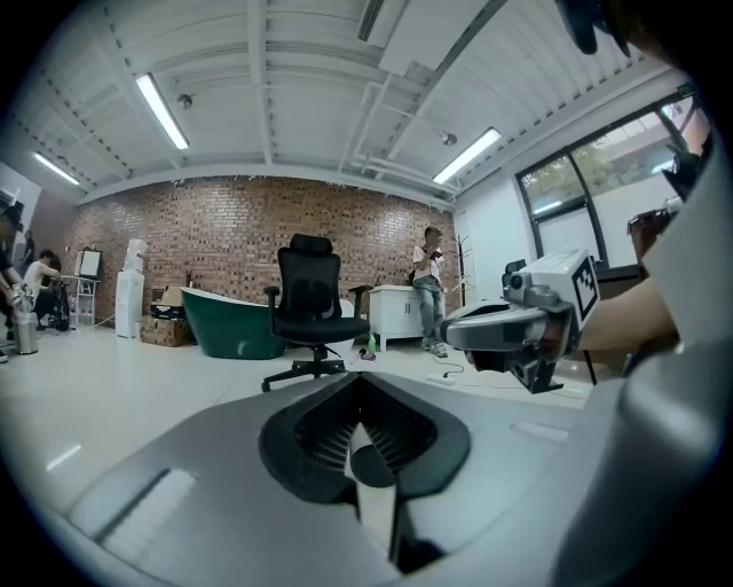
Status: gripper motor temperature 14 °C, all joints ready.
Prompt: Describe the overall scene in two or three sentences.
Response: This is a wide fisheye view of a bright indoor room with a brick wall, a pale shiny floor and strip lights overhead. A black office chair stands near the middle, with a green tub behind it and a white cabinet to the right. A person stands by the cabinet, more people are at the far left, and a second gripper device with a black-and-white marker is on the right.

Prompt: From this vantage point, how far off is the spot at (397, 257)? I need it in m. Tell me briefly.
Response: 2.71 m or so.

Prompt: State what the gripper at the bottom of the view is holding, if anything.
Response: Nothing that can be clearly seen.

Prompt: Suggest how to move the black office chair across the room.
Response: Roll it gently by its backrest.

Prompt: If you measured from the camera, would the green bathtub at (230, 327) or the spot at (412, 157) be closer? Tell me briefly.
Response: Looks like the green bathtub at (230, 327).

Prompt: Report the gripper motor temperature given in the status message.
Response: The gripper motor temperature is 14 °C.

